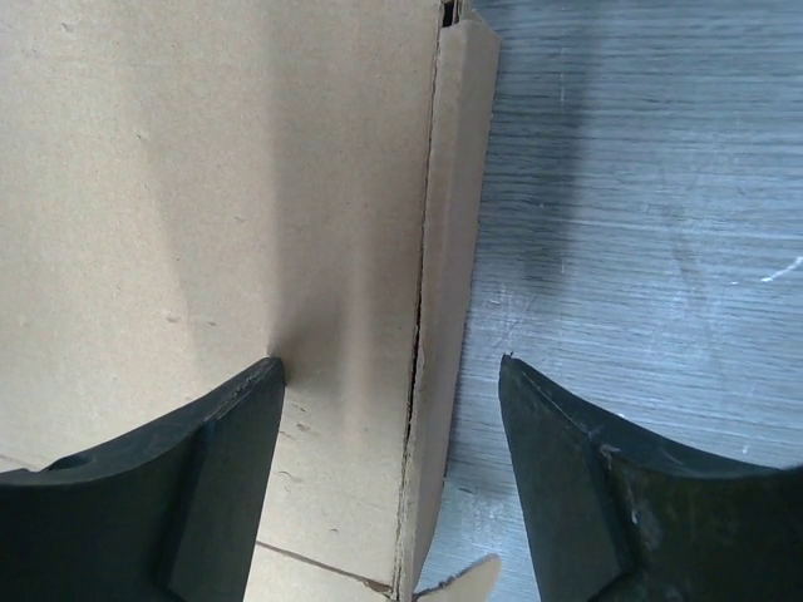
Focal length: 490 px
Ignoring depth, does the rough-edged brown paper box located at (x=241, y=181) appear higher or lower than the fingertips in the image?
higher
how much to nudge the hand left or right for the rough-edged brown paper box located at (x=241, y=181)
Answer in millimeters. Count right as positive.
-37
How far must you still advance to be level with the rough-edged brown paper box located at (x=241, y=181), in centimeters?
2.3
